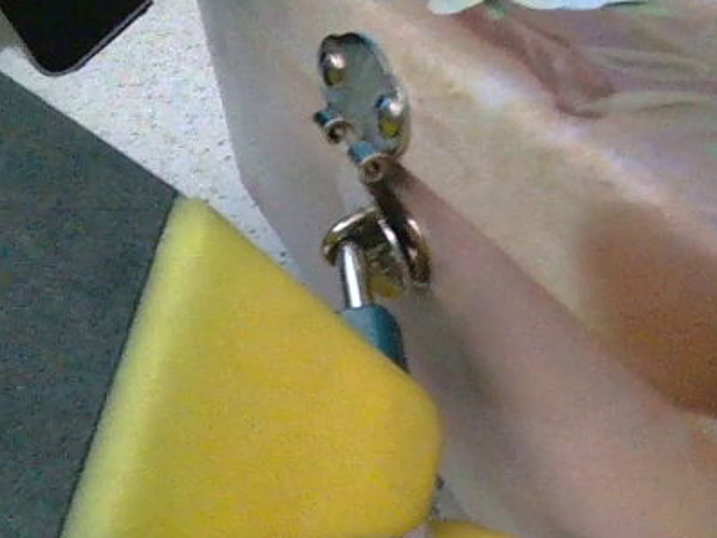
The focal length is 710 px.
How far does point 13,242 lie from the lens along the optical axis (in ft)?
0.215

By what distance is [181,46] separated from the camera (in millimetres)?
409

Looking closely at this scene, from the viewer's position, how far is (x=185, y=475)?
0.063 meters

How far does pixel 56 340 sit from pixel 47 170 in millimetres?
17

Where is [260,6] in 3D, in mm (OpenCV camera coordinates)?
(-17, -46, 126)

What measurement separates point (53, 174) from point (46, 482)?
0.029 m

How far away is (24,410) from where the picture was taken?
62 millimetres

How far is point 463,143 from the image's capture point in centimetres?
7.8

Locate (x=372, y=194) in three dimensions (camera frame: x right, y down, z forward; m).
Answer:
(0.002, -0.011, 0.107)

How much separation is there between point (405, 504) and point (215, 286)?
0.032 m

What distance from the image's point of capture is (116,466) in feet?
0.199

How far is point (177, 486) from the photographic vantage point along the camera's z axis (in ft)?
0.206

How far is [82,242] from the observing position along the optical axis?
0.218 feet

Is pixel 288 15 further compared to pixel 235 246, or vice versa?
pixel 288 15

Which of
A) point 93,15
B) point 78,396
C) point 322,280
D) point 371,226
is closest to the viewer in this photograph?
point 78,396

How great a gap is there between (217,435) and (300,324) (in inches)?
0.56

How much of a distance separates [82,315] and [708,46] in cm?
6.6

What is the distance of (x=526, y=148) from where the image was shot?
67mm

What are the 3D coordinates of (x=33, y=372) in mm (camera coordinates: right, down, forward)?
(-29, 9, 63)

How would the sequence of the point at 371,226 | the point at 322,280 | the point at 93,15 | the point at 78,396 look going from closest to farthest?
1. the point at 78,396
2. the point at 371,226
3. the point at 93,15
4. the point at 322,280

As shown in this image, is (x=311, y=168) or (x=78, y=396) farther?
(x=311, y=168)

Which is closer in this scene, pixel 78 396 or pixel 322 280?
pixel 78 396

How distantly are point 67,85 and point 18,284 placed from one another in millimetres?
407
